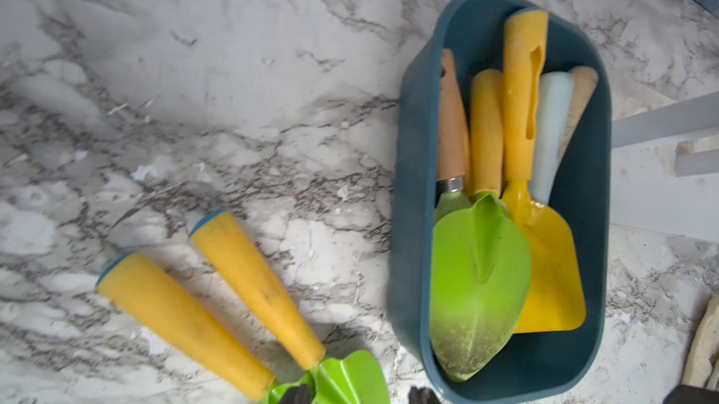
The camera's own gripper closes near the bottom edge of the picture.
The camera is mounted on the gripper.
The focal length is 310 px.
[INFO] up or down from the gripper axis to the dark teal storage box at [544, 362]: down
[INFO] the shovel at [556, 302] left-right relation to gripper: right
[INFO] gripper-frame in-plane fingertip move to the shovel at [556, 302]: right: 133 millimetres and down: 49 millimetres
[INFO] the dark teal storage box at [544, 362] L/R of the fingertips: right
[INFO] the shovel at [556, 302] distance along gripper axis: 103 millimetres
